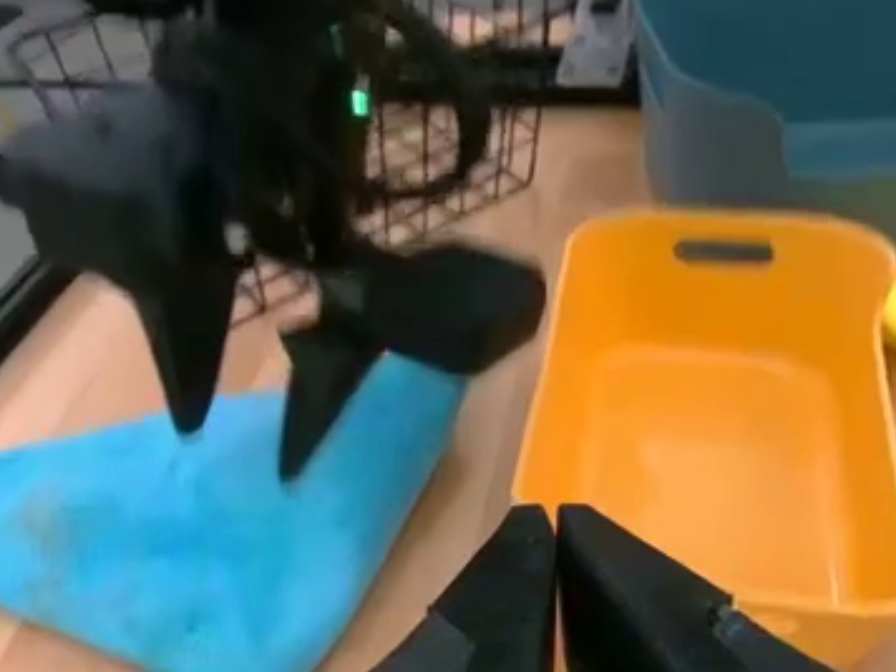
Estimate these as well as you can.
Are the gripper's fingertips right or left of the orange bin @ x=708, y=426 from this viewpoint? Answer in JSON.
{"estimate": "left"}
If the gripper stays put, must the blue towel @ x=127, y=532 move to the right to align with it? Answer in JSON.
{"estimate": true}
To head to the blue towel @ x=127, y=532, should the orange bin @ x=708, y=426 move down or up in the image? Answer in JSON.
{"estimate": "down"}
